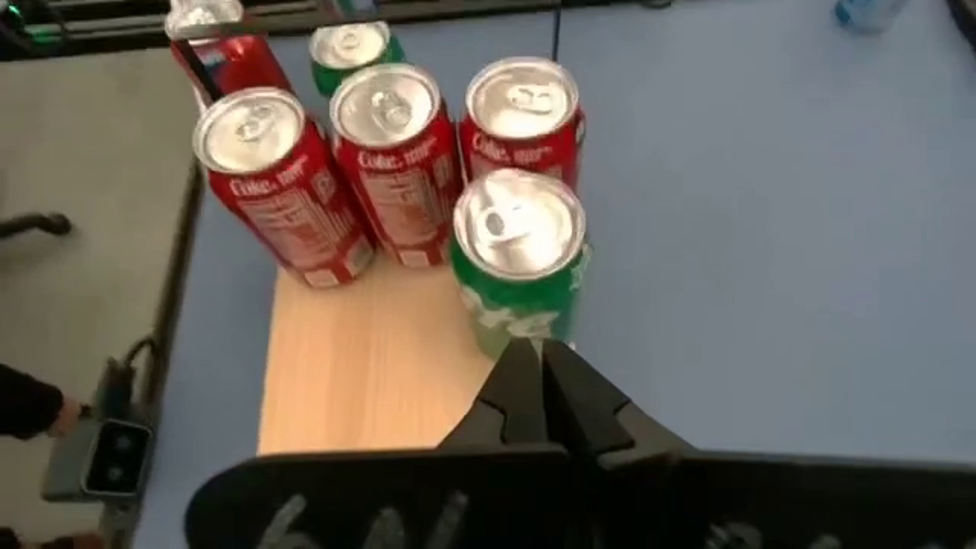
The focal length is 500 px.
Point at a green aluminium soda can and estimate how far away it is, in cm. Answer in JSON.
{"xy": [520, 249], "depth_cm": 20.2}
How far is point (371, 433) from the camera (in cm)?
29.2
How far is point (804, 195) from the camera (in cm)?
40.4
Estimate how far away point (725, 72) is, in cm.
46.8
